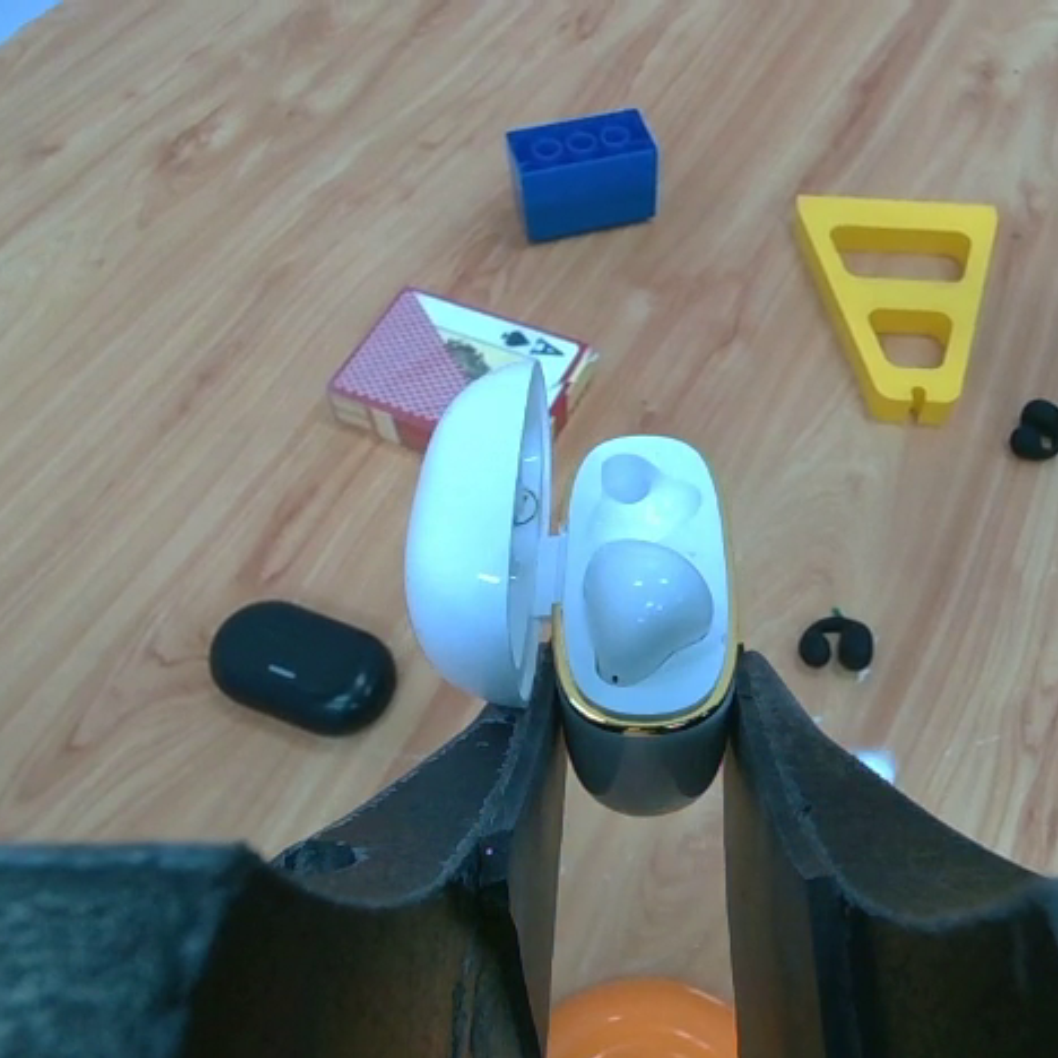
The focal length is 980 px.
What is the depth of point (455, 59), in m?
0.54
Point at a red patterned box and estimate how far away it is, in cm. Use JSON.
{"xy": [439, 340], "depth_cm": 41.0}
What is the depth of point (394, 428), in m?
0.40
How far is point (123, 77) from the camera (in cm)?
53.0
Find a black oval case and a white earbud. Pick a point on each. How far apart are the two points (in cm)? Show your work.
Black oval case: at (299, 665), depth ≈ 33.1 cm
White earbud: at (645, 588), depth ≈ 11.5 cm
Offset in the image plane ≈ 12.5 cm
Depth offset = 33.1 − 11.5 = 21.6 cm
Straight-line distance = √(offset in the image plane² + depth offset²) = √(12.5² + 21.6²) = 25.0 cm
